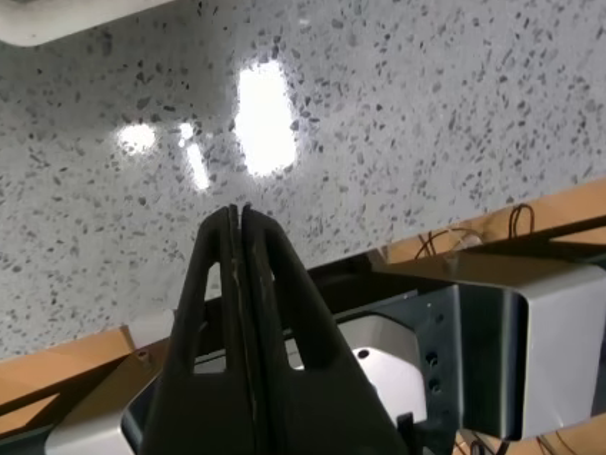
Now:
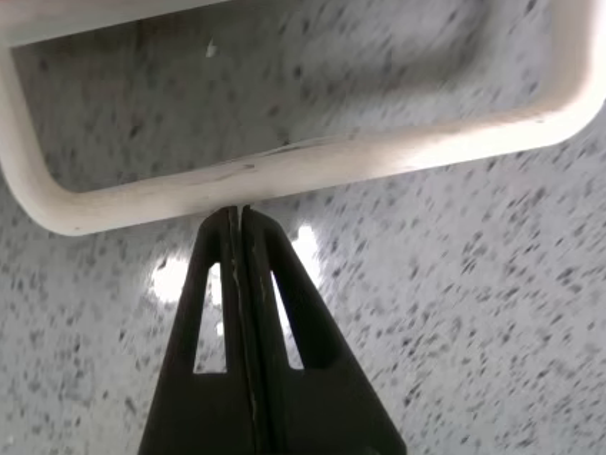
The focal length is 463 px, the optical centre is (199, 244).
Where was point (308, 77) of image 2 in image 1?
out of view
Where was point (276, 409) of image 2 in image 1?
on the gripper
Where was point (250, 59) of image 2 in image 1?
out of view
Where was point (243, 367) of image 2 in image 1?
on the gripper
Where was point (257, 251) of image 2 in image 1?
on the gripper
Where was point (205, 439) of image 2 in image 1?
on the gripper
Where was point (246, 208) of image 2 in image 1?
on the gripper
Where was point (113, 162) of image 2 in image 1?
out of view
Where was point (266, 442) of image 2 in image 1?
on the gripper
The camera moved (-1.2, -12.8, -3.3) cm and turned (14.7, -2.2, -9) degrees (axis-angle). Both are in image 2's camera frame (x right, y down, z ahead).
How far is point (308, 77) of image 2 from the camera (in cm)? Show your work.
Match in image 1: out of view, so can't triangulate
Depth ≈ 14.8 cm
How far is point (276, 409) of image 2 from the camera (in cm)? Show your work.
Match in image 1: it moves with the camera, so can't triangulate
Depth ≈ 6.8 cm
